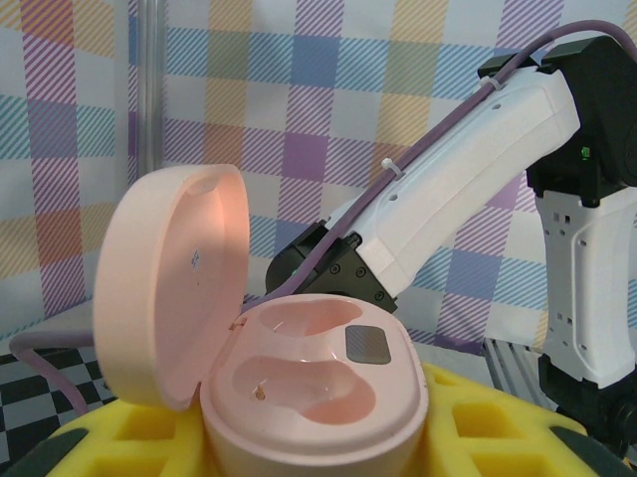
1. how far is it the point at (468, 264) to the pink case at pixel (309, 383)
I need it in centimeters. Tell me briefly.
approx 72.5 centimeters
2. Which has more distance from the camera: the point at (35, 326) or the pink case at pixel (309, 383)? Tell me briefly.
The point at (35, 326) is further away.
3. Seen from the camera, which is farther off, the point at (127, 108) or the point at (53, 65)? Tell me briefly.
That's the point at (127, 108).
